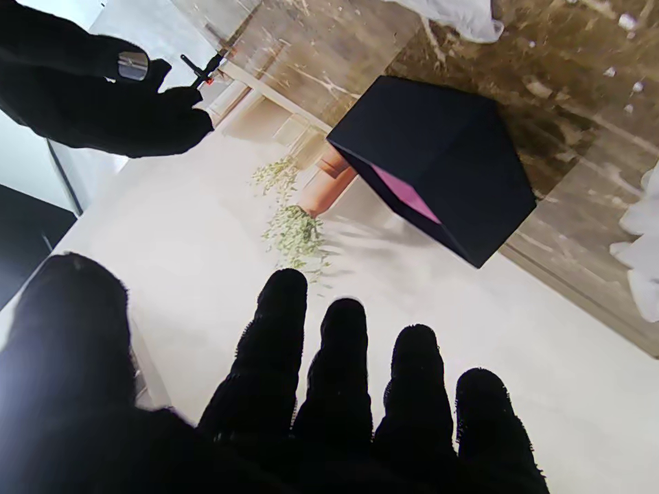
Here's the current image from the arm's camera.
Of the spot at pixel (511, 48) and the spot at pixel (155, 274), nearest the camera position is the spot at pixel (511, 48).
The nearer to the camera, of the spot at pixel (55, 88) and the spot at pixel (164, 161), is the spot at pixel (55, 88).
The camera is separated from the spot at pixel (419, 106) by 282 millimetres.
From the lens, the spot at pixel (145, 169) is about 1119 millimetres away.
